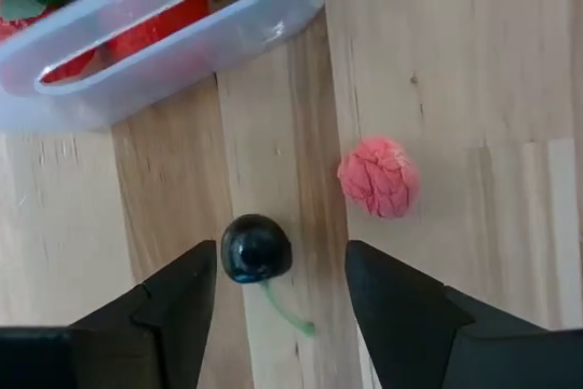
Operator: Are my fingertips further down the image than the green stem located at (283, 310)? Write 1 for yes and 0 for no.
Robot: 0.
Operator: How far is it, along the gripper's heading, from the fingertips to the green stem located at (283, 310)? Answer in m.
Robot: 0.017 meters.
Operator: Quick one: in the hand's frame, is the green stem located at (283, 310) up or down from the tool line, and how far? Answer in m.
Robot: Down 0.032 meters.
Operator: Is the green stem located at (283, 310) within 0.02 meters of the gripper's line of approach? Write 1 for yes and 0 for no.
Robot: 0
